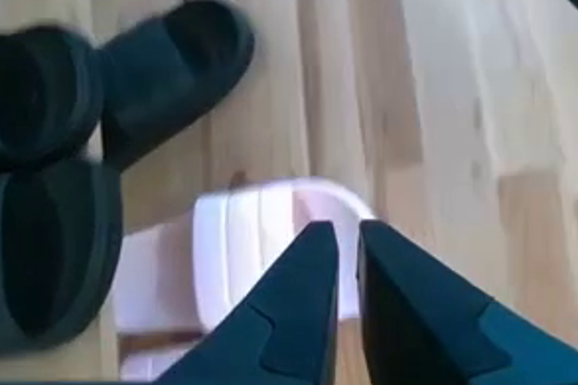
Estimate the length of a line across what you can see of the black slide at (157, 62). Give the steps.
True size ≈ 9.3 cm
Edges: (134, 29), (195, 118)
Size in pixels = √((195 - 134)² + (118 - 29)²) = 108 px
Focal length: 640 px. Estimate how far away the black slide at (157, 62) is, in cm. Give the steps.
Distance from the camera = focal length × true size / size in pixels = 640 × 9.3 / 108 = 55.1 cm
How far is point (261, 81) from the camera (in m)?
0.530
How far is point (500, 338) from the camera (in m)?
0.066
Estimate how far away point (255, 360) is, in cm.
6.1
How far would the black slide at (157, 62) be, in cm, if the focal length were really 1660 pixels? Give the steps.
Distance from the camera = focal length × true size / size in pixels = 1660 × 9.3 / 108 = 142.9 cm
